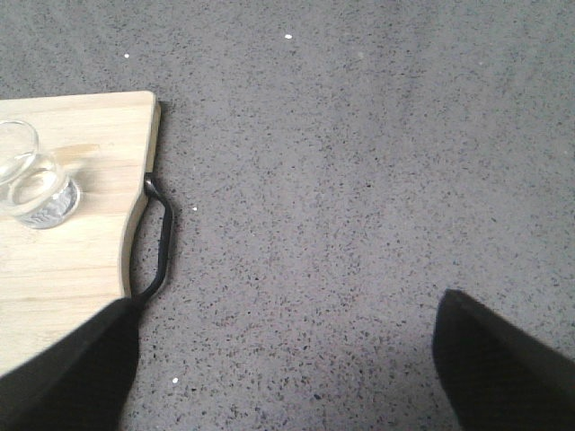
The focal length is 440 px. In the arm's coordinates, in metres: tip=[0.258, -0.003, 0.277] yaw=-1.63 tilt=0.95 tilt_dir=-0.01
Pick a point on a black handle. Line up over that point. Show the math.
Black handle: pixel (150, 189)
Going straight down, the gripper lands at: (312, 419)
Error right in the picture ~ -0.109 m
Error up in the picture ~ 0.153 m
Picture right, in the arm's axes = (cos(yaw), sin(yaw)) = (cos(-1.63), sin(-1.63)) = (-0.059, -0.998)
Picture up, in the arm's axes = (-sin(yaw), cos(yaw)) = (0.998, -0.059)
Move = error right * picture right + error up * picture up = -0.109 * (-0.059, -0.998) + 0.153 * (0.998, -0.059) = (0.159, 0.100) m
New position = tip + move = (0.258, -0.003) + (0.159, 0.100) = (0.417, 0.097) m
Length of the move = sqrt(0.159**2 + 0.100**2) = 0.188 m
Lined up to begin with (within 0.02 m)? 0.188 >= 0.02, so no
